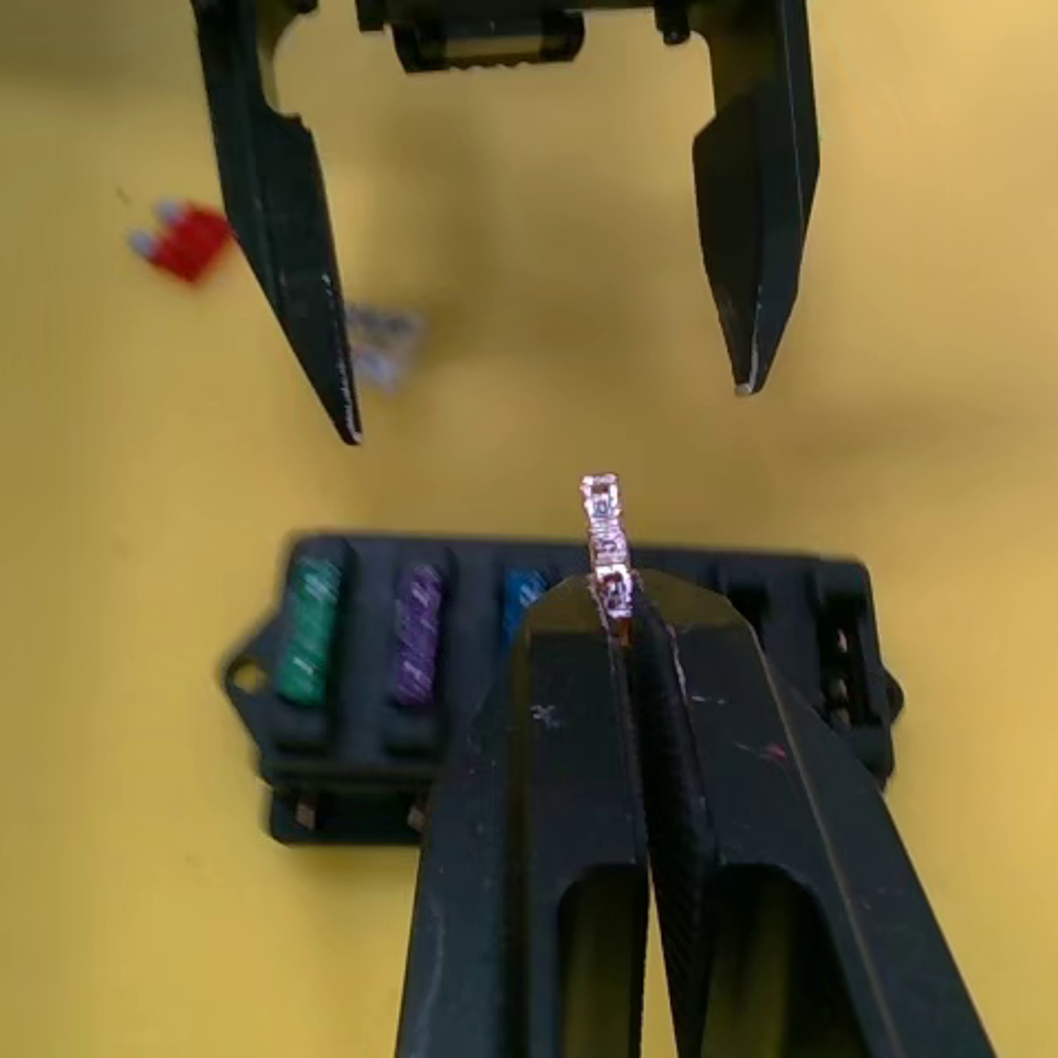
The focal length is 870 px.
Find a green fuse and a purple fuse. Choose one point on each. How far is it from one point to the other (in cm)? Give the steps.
Green fuse: pixel (314, 585), depth ≈ 13.5 cm
Purple fuse: pixel (422, 589), depth ≈ 13.5 cm
Offset across the image ≈ 1.7 cm
Depth offset = 13.5 - 13.5 = 0.0 cm
Distance = √(offset across the image² + depth offset²) = √(1.7² + 0.0²) = 1.7 cm
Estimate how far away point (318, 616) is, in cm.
13.3
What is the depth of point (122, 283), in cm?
17.9
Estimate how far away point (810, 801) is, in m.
0.063
